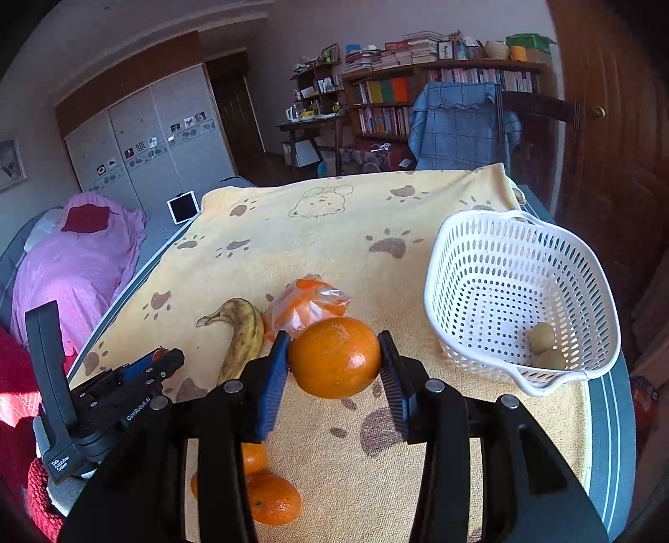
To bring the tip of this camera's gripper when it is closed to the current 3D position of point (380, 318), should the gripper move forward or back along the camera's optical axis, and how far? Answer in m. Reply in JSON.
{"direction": "forward", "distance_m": 0.112}

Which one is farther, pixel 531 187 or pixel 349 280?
pixel 531 187

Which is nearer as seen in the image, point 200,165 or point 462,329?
point 462,329

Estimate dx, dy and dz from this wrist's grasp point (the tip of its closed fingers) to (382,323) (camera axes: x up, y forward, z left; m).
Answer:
(-0.011, 0.107, -0.047)

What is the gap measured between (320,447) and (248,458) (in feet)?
0.177

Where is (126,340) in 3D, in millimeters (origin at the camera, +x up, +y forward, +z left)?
(-99, 283, 306)

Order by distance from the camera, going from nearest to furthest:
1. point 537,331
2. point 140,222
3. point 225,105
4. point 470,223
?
point 537,331 < point 470,223 < point 140,222 < point 225,105

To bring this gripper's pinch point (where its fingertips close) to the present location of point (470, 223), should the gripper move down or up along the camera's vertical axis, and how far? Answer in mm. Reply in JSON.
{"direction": "up", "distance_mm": 86}

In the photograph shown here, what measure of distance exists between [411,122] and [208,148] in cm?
301.6

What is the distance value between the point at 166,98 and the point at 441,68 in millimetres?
3396

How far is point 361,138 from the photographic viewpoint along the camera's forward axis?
1962 millimetres

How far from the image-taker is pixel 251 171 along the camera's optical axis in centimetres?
391.0

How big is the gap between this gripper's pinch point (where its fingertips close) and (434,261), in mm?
101

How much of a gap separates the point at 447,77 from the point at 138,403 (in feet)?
5.619

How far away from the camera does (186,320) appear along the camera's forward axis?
11.52 inches

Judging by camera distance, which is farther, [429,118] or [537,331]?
[429,118]

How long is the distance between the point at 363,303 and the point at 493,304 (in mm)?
134

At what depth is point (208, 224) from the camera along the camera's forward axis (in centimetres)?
50.5

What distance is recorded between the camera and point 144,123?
2.360 meters

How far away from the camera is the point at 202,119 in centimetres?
279.9

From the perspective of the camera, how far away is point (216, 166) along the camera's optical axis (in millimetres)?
3226

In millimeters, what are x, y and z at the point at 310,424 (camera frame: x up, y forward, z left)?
(-118, 178, 17)

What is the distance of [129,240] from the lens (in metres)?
1.474

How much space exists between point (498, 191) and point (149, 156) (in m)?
3.912

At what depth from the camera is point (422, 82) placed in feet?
3.807

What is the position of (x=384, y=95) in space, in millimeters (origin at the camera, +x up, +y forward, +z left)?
(1331, 1550, -392)

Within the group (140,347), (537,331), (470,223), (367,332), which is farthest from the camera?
(140,347)
